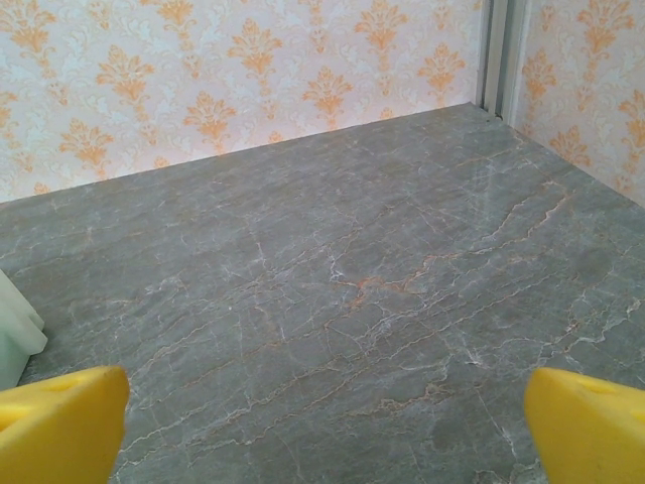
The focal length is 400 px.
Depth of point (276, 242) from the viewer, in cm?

30

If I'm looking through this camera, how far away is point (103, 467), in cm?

8

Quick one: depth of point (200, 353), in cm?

23

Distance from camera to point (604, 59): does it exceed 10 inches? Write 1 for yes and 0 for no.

1

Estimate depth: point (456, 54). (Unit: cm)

47

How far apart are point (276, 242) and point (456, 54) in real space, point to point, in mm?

342

